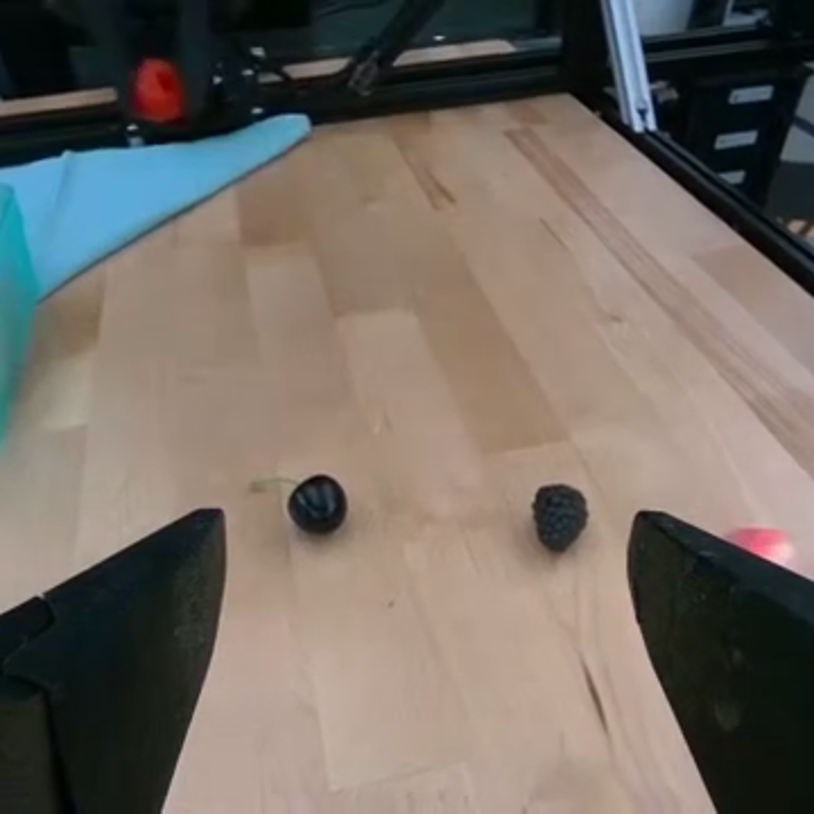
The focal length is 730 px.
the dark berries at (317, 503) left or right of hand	left
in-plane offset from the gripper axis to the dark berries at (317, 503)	left 3 cm; down 8 cm
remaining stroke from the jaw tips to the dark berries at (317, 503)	18 cm
